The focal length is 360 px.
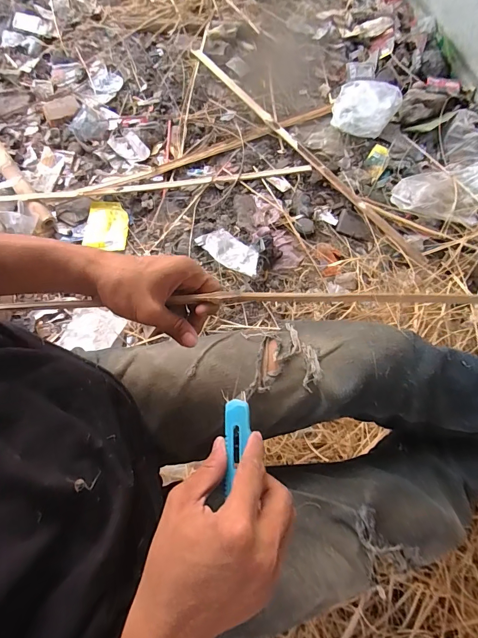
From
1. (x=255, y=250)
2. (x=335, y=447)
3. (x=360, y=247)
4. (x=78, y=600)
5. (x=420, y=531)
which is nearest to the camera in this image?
(x=78, y=600)

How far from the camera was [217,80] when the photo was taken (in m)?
1.00

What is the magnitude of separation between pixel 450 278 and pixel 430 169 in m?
0.36

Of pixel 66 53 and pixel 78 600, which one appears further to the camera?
pixel 66 53

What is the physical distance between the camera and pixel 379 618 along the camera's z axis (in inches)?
23.83

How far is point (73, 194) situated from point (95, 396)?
2.169 feet

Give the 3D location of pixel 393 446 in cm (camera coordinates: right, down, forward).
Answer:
(21.5, 17.7, 53.4)

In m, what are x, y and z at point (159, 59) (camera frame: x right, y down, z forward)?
(-0.232, -0.753, 0.985)

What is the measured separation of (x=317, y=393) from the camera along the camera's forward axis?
1.435ft

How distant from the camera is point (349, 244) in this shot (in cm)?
84.9

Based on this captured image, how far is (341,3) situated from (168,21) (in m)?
0.58

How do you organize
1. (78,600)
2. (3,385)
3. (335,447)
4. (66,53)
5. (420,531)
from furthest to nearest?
(66,53)
(335,447)
(420,531)
(3,385)
(78,600)

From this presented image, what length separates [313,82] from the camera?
3.332 ft

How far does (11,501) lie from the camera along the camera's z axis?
312 millimetres

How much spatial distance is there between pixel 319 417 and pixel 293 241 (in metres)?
0.48

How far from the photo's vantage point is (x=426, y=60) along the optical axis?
99.9 centimetres

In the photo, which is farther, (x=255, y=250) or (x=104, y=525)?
(x=255, y=250)

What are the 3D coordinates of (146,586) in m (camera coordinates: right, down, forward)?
(-0.065, 0.185, 0.255)

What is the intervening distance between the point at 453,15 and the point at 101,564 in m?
1.44

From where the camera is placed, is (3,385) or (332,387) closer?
(3,385)

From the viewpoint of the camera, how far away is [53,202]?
827mm

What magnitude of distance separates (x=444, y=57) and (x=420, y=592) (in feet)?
4.09

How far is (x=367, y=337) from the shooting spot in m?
0.45
